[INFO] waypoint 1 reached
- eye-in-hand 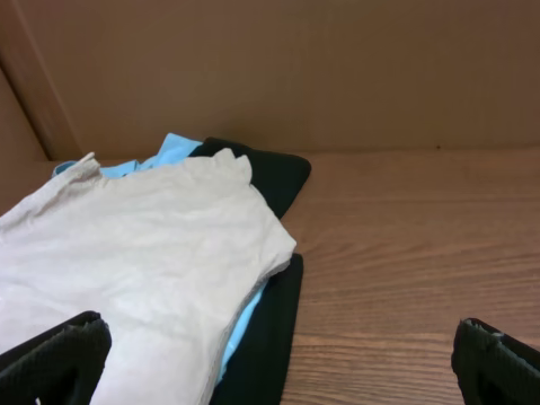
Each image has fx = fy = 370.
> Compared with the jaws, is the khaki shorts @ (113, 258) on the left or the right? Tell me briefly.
Left, I think.
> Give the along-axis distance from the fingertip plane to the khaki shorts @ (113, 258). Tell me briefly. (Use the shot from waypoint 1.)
Something like 20.5 cm.
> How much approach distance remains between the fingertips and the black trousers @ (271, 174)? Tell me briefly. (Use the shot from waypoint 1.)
Approximately 41.7 cm.
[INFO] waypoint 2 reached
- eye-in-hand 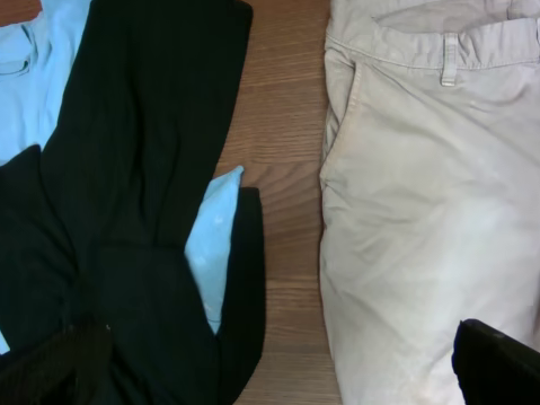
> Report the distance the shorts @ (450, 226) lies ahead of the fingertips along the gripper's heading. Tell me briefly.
About 24.8 cm along the axis.
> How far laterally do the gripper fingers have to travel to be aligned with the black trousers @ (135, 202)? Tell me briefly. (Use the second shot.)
Around 15.7 cm left.
